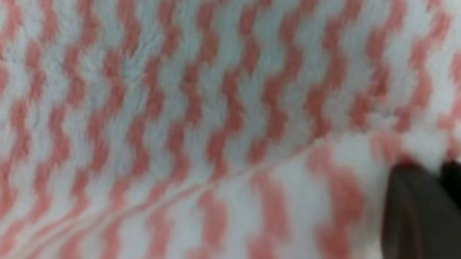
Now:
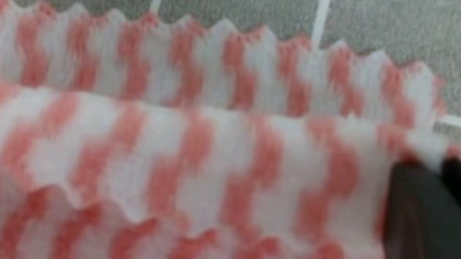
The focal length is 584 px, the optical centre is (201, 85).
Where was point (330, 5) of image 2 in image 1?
out of view
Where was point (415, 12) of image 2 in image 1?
out of view
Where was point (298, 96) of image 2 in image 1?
out of view
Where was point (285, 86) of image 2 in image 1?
out of view
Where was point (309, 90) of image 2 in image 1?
out of view
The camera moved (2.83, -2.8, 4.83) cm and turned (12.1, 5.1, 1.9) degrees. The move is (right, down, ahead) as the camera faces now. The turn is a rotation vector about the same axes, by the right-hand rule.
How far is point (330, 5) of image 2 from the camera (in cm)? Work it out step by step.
In image 1: out of view, so can't triangulate
Depth ≈ 16.9 cm
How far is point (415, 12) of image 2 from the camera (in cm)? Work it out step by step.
In image 1: out of view, so can't triangulate
Depth ≈ 16.8 cm
